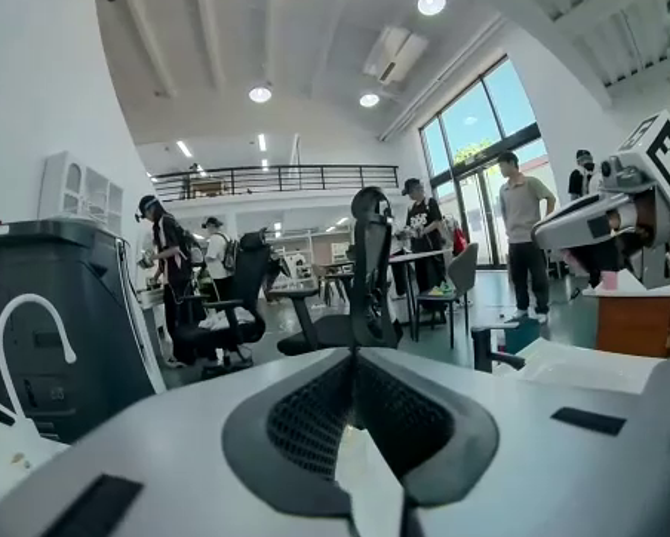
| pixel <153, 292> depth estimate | 172cm |
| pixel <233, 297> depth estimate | 164cm |
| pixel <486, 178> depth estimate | 390cm |
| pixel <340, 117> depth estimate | 547cm |
